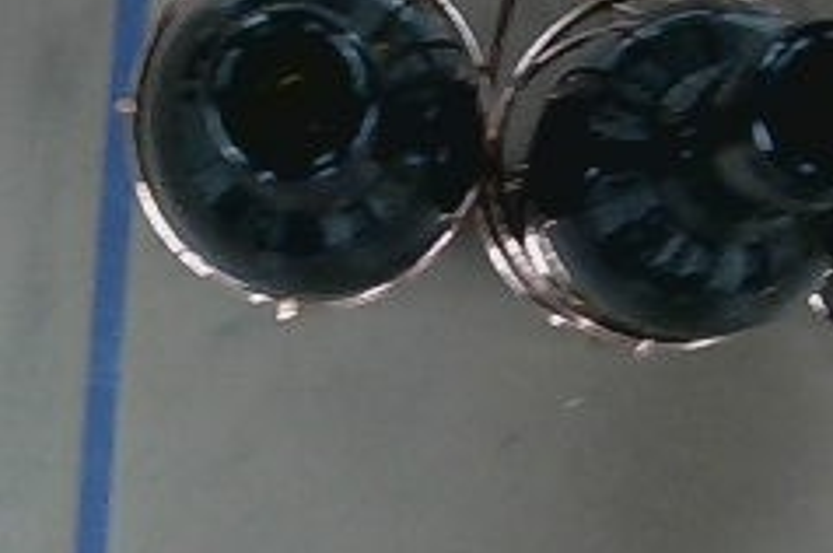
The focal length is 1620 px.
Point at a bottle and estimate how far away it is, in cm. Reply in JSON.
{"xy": [306, 113], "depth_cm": 24.1}
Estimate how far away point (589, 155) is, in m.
0.332
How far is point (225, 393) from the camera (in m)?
0.491
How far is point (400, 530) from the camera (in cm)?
49.0
